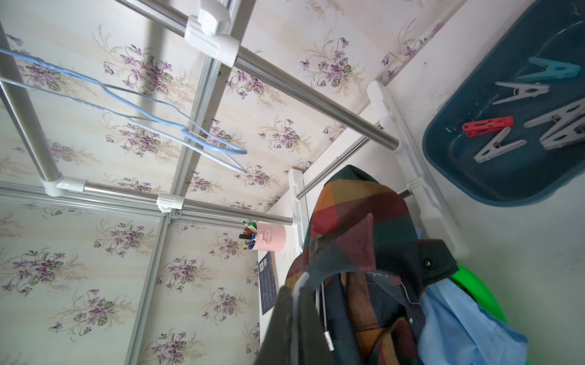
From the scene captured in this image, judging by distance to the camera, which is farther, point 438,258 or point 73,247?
point 73,247

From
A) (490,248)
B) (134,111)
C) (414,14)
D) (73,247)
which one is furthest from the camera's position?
(73,247)

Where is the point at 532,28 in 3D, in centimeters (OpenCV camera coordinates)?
(31.5, -18.9, 27.1)

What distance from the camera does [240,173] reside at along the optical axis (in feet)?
2.471

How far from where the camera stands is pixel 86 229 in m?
0.697

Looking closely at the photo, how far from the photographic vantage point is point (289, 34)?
17.69 inches

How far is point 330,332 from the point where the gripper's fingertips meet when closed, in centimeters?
20.3

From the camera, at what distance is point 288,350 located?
0.204 feet

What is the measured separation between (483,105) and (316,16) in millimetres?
347

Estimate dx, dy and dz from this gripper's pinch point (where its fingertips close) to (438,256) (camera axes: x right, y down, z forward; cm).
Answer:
(17.1, 3.4, 14.9)

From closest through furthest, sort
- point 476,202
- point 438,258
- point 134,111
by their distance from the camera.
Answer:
point 438,258, point 476,202, point 134,111

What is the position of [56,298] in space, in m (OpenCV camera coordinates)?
(-0.685, 0.313, 0.589)

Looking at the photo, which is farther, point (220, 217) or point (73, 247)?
point (220, 217)

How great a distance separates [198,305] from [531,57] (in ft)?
3.385

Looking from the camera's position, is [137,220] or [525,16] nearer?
[525,16]

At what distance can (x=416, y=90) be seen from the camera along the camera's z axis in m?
0.438

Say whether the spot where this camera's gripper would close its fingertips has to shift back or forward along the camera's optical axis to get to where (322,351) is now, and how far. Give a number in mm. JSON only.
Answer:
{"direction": "back", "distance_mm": 34}

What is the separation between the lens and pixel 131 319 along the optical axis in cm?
64.7

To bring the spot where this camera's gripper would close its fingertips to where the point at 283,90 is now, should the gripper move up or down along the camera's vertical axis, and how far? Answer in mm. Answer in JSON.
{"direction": "up", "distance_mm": 162}

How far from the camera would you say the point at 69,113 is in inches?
20.27

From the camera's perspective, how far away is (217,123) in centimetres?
59.0

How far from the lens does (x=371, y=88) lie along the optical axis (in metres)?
0.493

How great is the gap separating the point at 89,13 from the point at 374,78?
2.023ft

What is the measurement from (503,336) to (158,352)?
85.7 centimetres

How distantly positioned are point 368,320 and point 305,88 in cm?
28.7

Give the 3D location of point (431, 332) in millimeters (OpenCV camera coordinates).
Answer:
(147, 153, 221)

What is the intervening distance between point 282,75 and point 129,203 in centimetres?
82.0
